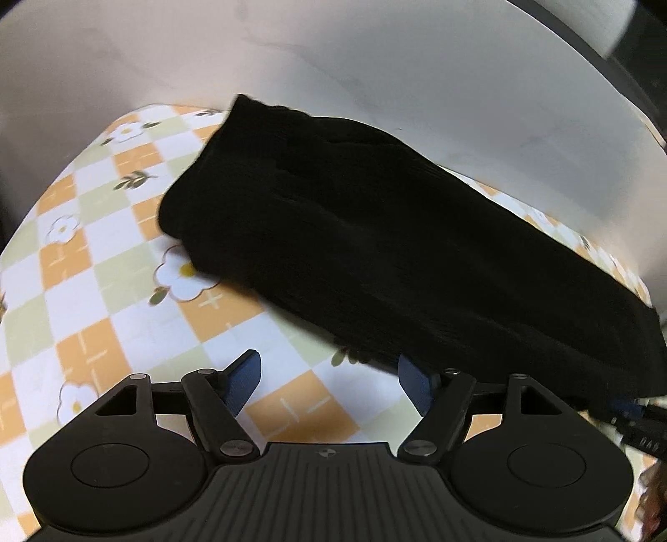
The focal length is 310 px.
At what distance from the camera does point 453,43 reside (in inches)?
11.03

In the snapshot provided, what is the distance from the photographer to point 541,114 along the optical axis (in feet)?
1.001

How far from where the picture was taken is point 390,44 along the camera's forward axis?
1.016 ft

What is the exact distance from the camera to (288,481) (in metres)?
0.051

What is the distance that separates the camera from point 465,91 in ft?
1.076

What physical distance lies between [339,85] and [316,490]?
1.515 ft

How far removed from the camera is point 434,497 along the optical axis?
0.045m

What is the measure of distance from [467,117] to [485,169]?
9.0 cm

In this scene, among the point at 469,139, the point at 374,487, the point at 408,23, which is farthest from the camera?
the point at 469,139

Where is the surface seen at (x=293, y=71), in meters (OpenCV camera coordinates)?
(-0.057, -0.306, 0.373)

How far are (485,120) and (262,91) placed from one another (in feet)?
1.083

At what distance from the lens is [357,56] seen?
0.337 meters

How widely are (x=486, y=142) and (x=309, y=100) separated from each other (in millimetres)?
269

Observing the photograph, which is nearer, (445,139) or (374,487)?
(374,487)

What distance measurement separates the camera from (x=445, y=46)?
11.32 inches

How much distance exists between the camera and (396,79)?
0.349 meters

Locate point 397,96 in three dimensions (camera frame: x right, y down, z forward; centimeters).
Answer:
(8.9, -25.7, 37.0)

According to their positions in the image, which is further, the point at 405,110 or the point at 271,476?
the point at 405,110

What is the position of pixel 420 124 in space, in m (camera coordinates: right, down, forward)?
(0.126, -0.225, 0.393)

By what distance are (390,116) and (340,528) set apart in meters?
0.462

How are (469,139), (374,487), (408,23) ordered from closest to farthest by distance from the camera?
(374,487) → (408,23) → (469,139)

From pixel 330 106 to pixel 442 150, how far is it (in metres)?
0.181

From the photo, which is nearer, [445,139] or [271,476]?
[271,476]
